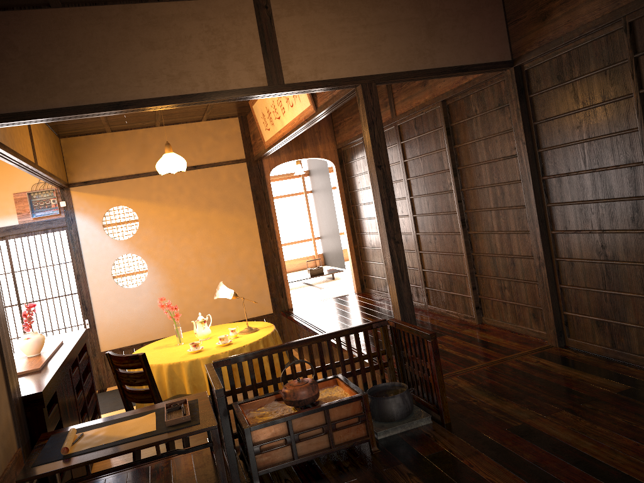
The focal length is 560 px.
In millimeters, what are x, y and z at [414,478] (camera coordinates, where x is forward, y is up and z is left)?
(2502, -1138, -413)

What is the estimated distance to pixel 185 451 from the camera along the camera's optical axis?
2623 millimetres

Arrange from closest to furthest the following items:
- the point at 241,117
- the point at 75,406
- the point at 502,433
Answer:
1. the point at 502,433
2. the point at 75,406
3. the point at 241,117

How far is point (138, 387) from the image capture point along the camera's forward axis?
4.60m

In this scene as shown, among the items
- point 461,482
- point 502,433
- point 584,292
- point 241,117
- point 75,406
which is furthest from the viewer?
point 241,117

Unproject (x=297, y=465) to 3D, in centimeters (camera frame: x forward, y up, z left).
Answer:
(283, -122, 13)

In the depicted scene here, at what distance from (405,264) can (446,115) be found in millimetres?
1848

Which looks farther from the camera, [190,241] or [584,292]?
[190,241]

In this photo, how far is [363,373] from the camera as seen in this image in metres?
3.49

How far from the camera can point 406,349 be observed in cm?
338

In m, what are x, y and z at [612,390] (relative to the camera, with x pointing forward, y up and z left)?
(3.07, -0.91, -1.60)

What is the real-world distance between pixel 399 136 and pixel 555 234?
2279mm

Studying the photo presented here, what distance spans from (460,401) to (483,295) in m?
1.77

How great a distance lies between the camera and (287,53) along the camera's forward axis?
11.2ft

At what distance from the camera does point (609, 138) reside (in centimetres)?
330

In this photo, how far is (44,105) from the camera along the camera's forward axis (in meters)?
3.02

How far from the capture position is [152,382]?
3723mm

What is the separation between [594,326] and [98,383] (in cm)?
552

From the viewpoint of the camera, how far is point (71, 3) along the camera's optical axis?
3054 millimetres

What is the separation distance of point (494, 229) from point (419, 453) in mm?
2332

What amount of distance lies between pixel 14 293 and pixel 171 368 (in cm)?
499

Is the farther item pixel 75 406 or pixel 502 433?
pixel 75 406

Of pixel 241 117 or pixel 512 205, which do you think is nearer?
pixel 512 205
